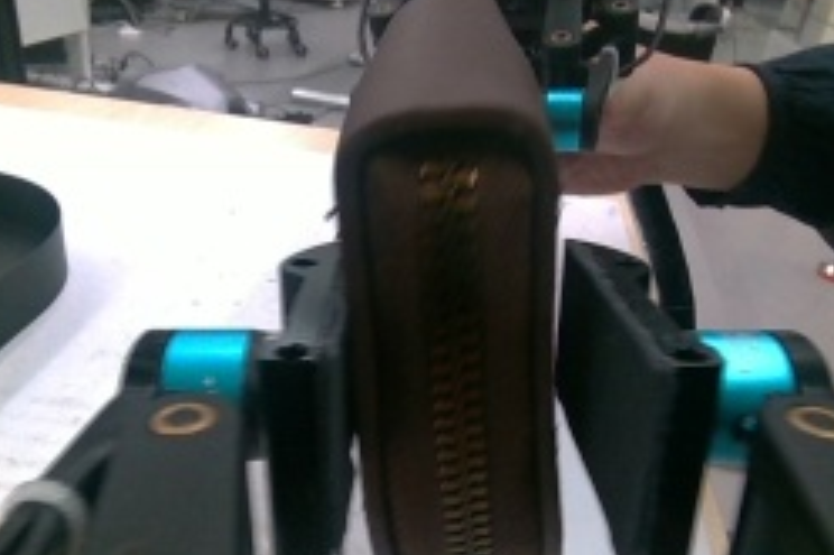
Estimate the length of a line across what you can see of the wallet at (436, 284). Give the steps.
Actual span ~ 2.3 cm
Opposite edges: (344, 288), (552, 280)
Apparent span = sqrt((552 - 344)**2 + (288 - 280)**2) = 208 px
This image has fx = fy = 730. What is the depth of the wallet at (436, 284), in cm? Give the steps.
Depth = focal length * actual span / apparent span = 730 * 2.3 / 208 = 8.1 cm
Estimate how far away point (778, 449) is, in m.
0.070
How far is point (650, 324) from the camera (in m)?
0.087
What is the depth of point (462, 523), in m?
0.092
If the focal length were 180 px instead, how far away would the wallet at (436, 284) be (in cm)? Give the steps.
Depth = focal length * actual span / apparent span = 180 * 2.3 / 208 = 2.0 cm
